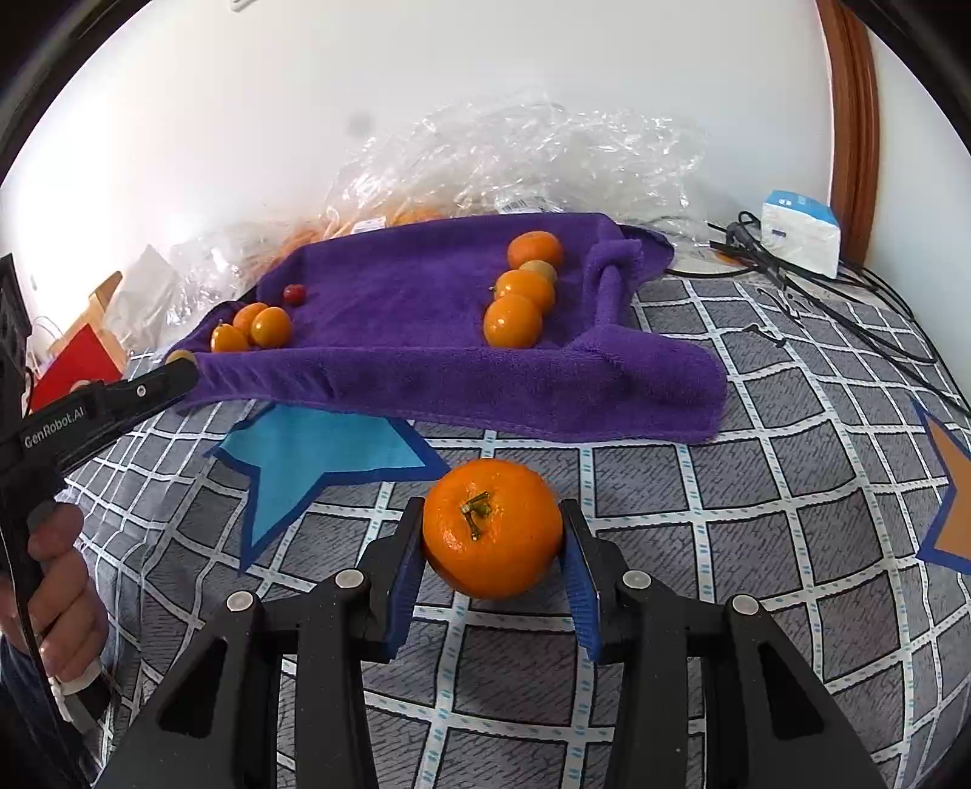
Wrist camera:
The stemmed orange at pixel <492, 527> width? Round it.
Answer: Best guess: 0.04 m.
What's the camera's distance to the stemmed orange at pixel <492, 527>? Round it.
Answer: About 0.09 m from the camera.
